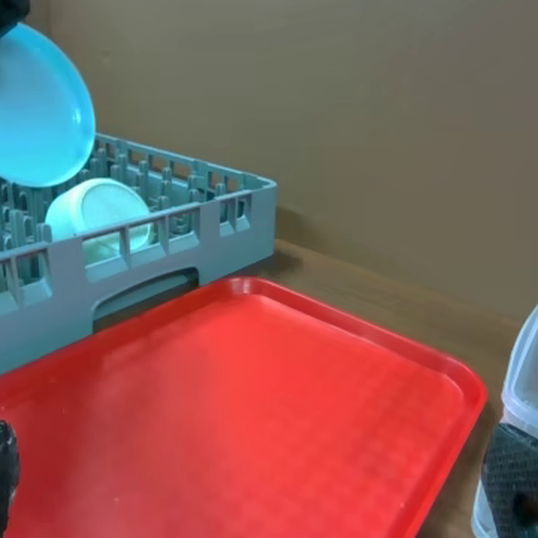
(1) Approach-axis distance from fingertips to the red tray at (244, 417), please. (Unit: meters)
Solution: 0.222 m.
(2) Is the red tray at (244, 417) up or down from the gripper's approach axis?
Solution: Down.
